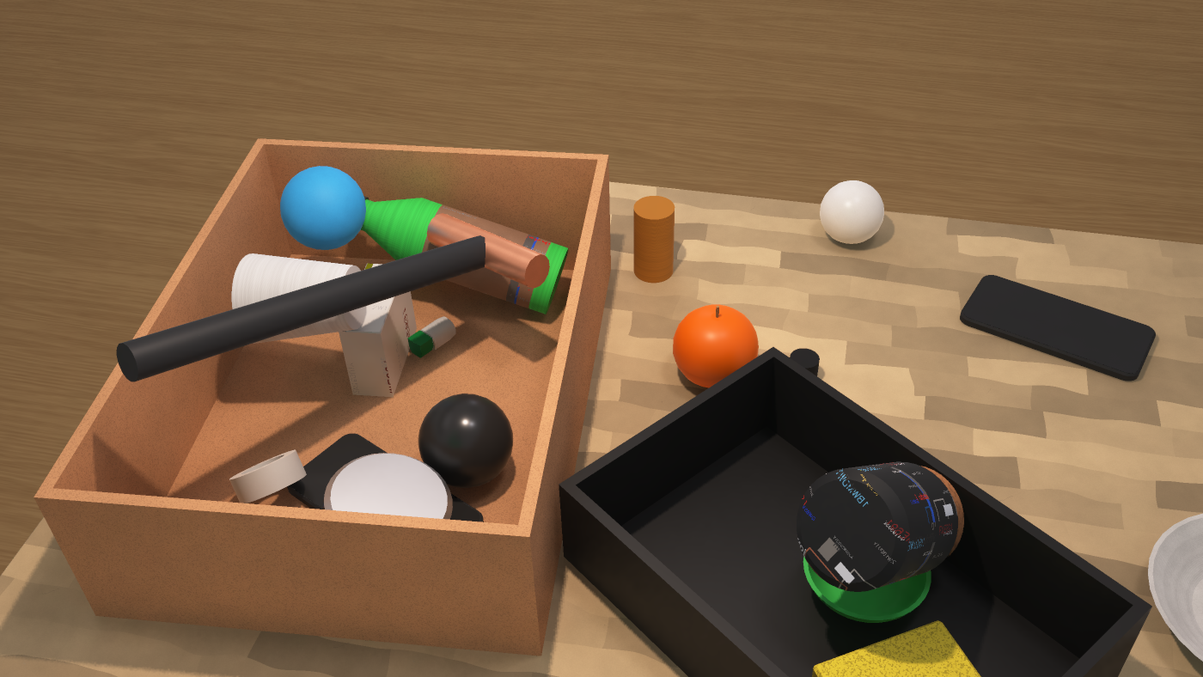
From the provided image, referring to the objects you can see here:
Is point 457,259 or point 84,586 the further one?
point 457,259

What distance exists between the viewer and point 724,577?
30.97 inches

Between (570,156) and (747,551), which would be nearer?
(747,551)

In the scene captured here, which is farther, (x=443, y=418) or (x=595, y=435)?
(x=595, y=435)

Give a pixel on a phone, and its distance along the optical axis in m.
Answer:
(1059, 326), 0.961 m

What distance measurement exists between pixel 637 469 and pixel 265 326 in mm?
264

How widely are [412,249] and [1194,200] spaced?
194.6 cm

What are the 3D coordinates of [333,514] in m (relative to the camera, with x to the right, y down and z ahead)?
(-0.156, 0.103, 0.684)

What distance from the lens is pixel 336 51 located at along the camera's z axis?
2895mm

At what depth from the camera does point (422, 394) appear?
36.42 inches

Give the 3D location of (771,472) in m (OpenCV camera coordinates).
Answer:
(0.124, 0.098, 0.856)

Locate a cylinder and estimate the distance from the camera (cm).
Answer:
[654,239], 99.6 cm

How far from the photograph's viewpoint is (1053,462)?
0.861 metres

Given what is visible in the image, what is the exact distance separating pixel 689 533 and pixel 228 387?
391 mm

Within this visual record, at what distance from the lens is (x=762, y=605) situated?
0.770 m

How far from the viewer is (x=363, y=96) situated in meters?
2.729

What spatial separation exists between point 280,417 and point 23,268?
1623 mm

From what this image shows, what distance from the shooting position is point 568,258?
103.1cm

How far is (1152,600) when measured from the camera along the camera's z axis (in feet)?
2.525
